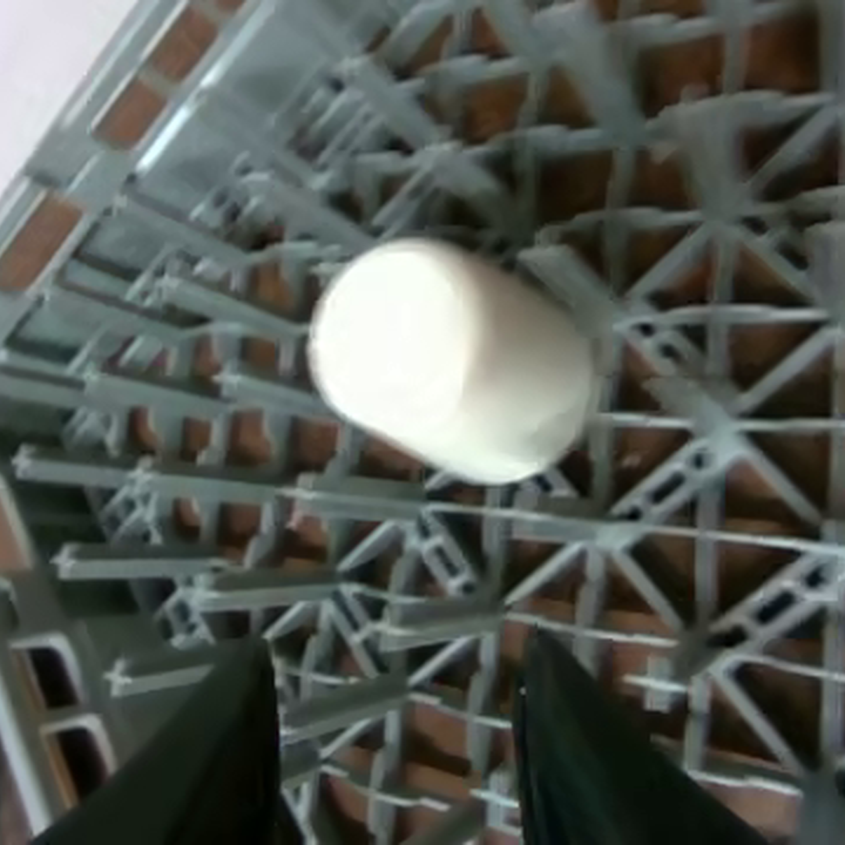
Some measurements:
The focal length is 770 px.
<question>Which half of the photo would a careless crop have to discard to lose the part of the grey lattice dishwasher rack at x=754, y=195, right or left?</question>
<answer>right</answer>
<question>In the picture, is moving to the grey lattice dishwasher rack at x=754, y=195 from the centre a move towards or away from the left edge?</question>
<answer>away from</answer>
